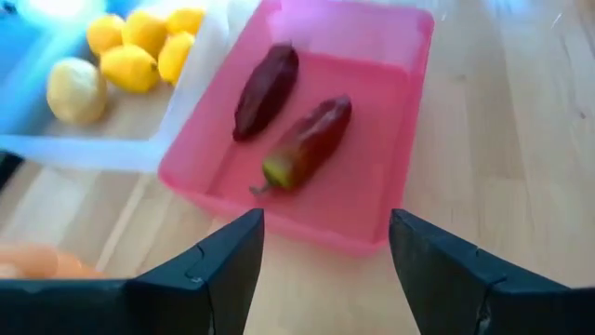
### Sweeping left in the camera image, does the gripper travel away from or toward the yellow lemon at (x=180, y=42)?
toward

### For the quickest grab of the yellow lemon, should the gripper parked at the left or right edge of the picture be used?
left

